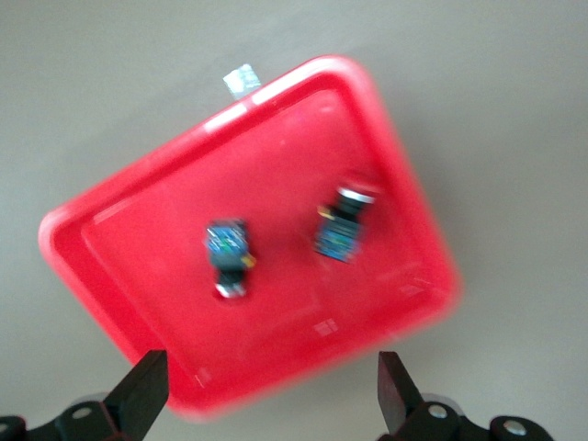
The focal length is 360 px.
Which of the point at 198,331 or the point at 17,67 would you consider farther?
the point at 198,331

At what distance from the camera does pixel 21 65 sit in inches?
12.08

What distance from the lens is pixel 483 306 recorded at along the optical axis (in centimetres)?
37.4

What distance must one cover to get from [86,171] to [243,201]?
5.95 inches

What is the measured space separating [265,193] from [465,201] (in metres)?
0.192

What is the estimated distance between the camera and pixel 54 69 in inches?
12.10

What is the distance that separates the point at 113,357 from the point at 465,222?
40.8 cm

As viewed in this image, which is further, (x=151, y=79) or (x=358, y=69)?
(x=151, y=79)

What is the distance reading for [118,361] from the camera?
40.5 cm

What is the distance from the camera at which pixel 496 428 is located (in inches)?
3.80

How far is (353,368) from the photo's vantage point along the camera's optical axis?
0.402 m

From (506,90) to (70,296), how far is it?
0.474 meters

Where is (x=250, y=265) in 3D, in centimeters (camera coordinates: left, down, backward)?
(4.6, 4.1, -35.5)

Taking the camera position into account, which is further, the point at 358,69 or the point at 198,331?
the point at 198,331

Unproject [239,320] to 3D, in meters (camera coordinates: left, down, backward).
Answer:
(0.062, 0.103, -0.384)

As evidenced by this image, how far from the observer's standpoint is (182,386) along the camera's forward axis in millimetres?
395

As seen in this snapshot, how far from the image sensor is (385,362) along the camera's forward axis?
0.454 feet

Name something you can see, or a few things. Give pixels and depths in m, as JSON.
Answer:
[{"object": "red tray", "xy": [119, 303], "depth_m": 0.367}]
